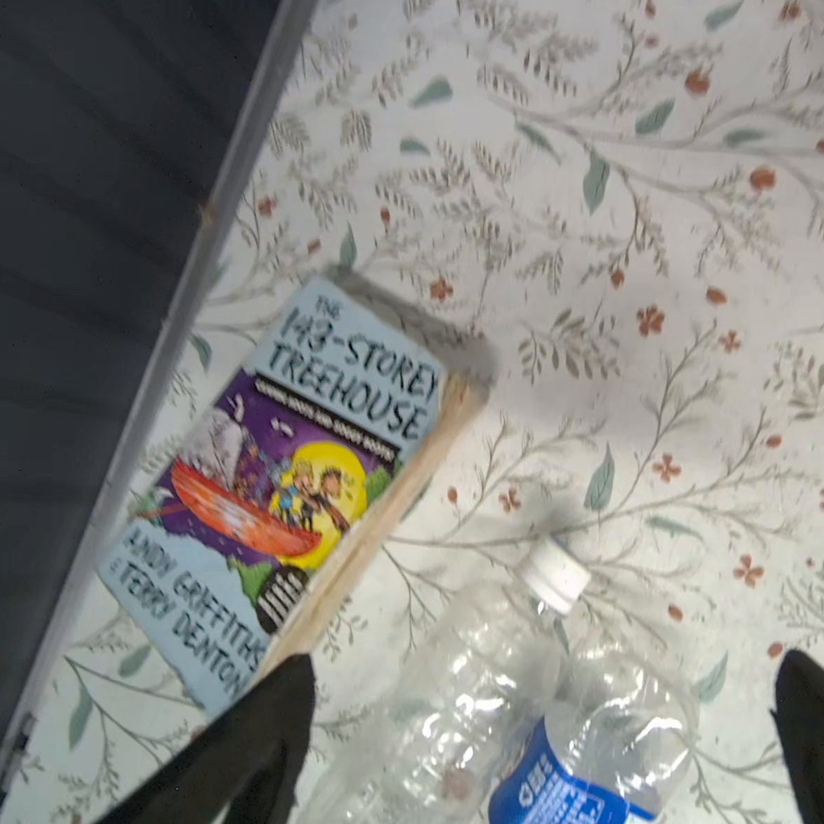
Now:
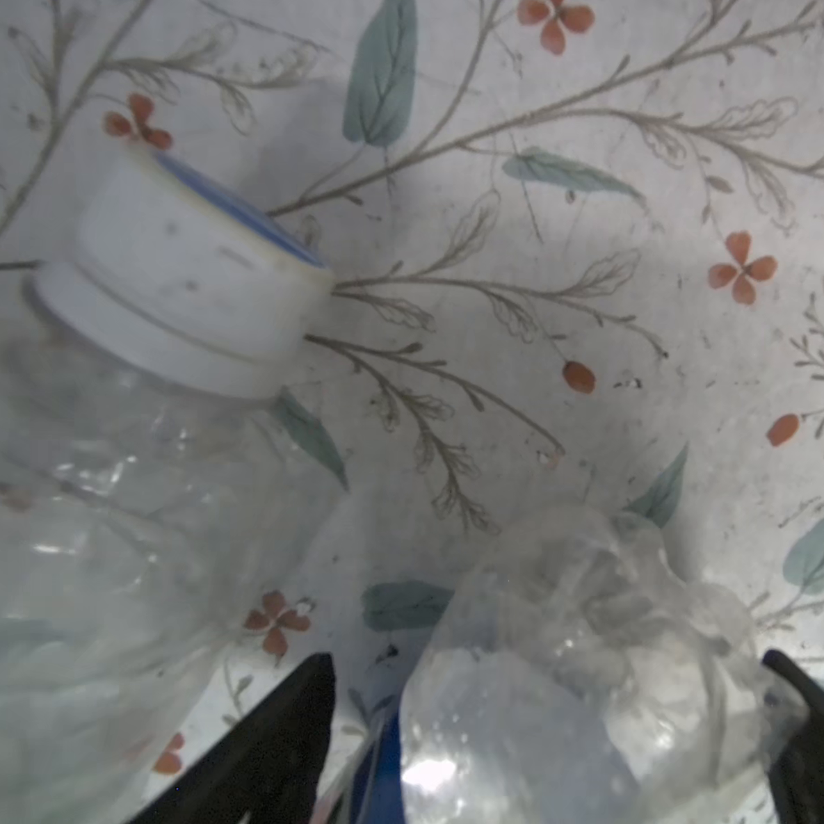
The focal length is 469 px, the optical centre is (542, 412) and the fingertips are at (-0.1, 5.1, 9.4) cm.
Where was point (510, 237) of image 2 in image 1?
[646, 549]
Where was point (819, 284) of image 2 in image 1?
[785, 580]
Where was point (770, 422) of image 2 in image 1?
[768, 645]
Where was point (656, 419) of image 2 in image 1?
[711, 637]
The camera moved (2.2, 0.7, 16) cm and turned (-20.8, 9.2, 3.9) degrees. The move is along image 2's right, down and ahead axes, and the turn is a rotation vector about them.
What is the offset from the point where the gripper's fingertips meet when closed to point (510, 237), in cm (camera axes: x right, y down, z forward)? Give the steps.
In image 1: (646, 549)
Lens distortion: small, but non-square pixels can throw off triangulation
Depth ≈ 10.1 cm
Right of the camera ≈ -0.7 cm
Down from the camera ≈ -3.5 cm
From the fingertips = (right, down, depth) - fingertips = (-0.7, -3.5, 10.1) - (-0.1, 5.1, 9.4) = (-0.6, -8.6, 0.7) cm
Between the fingers? no
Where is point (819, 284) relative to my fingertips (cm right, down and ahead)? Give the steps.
In image 1: (785, 580)
Lens distortion: small
Corrected for the turn = (785, 580) rotated by (20.8, -9.2, -3.9) degrees = (690, 386)
Parallax in x = 690 - 819 = -129 px
Pixels from centre = 690 - 542 = 148 px
Depth = (focal length × move right - pixels from centre × move ahead) / parallax = (469 × 2.2 - 148 × 16) / (-129) = (1031.8 - 2368) / (-129) = -1336.2 / (-129) = 10.4 cm
Right of the camera = (x - centre x) × depth / focal length = (819 - 542) × 10.4 / 469 = 6.1 cm
Down from the camera = (y - centre y) × depth / focal length = (284 - 412) × 10.4 / 469 = -2.8 cm
From the fingertips = (right, down, depth) - fingertips = (6.1, -2.8, 10.4) - (-0.1, 5.1, 9.4) = (6.2, -7.9, 1.0) cm
Between the fingers? no
